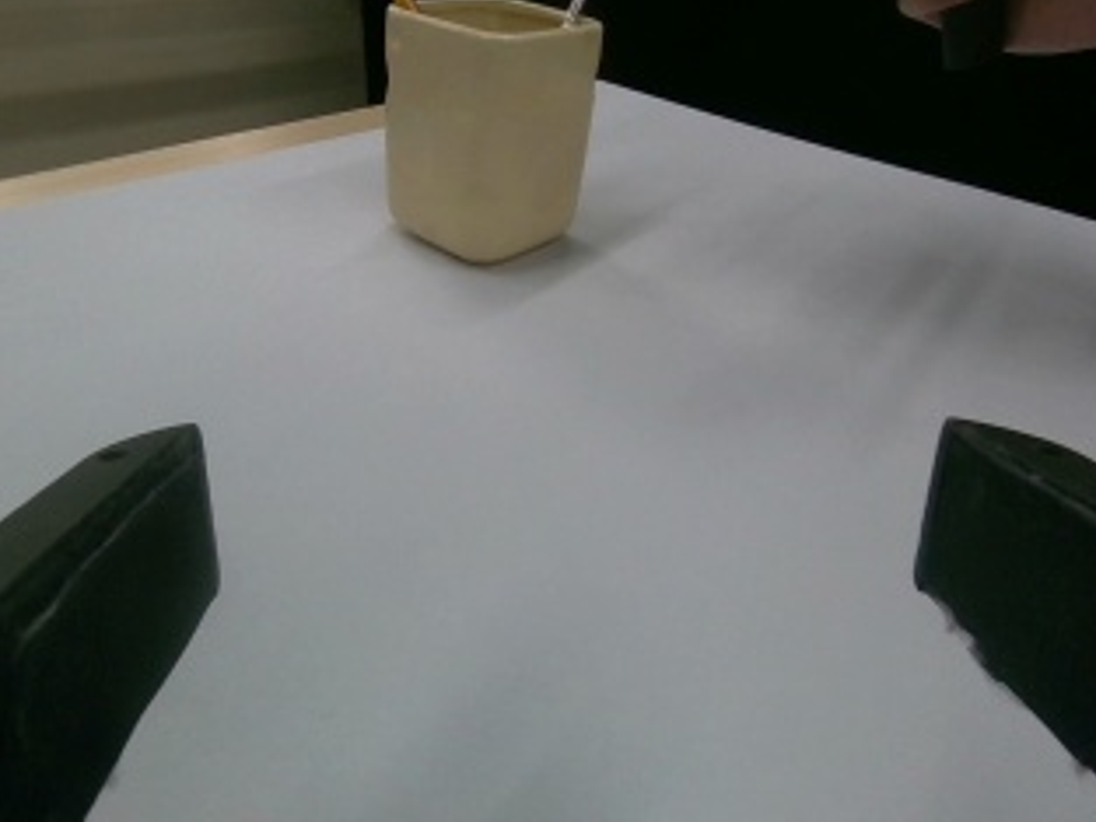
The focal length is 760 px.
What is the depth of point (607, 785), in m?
0.176
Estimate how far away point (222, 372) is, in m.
0.296
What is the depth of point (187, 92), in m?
1.535
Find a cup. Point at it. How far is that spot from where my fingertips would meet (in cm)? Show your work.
Where the fingertips would meet: at (556, 452), depth ≈ 11.4 cm
Cup: at (491, 124), depth ≈ 33.9 cm
Ahead = object depth - fingertip depth = 33.9 - 11.4 = 22.5 cm
Right of the fingertips ≈ -0.9 cm
Down from the fingertips ≈ -13.2 cm
Total distance = sqrt(ahead^2 + right^2 + down^2) = sqrt(22.5^2 + (-0.9)^2 + (-13.2)^2) = 26.1 cm
